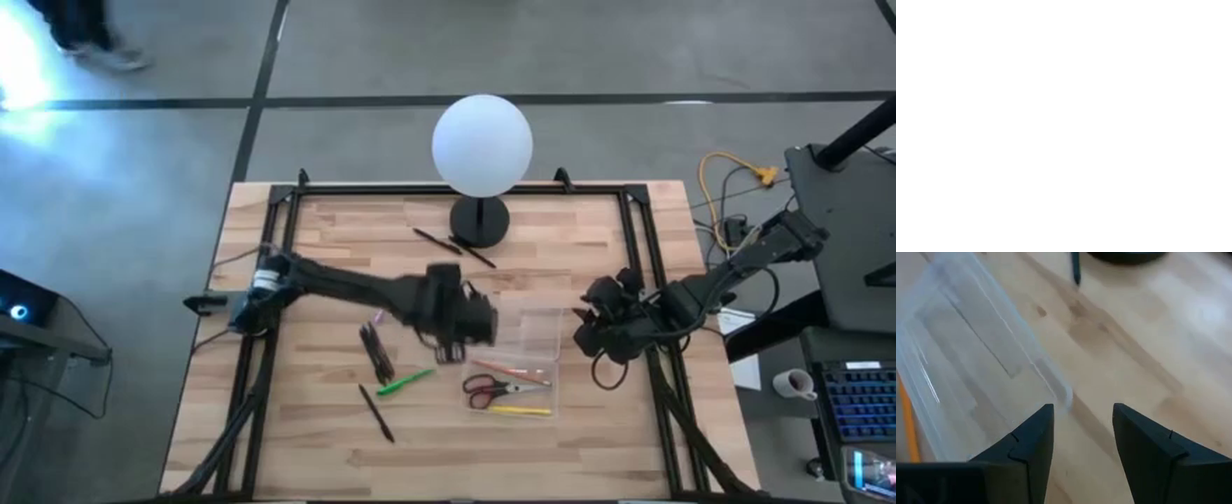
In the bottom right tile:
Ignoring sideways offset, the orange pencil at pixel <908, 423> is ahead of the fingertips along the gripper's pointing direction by 10.7 centimeters.
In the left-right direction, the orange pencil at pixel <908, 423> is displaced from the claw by 17.8 centimeters left.
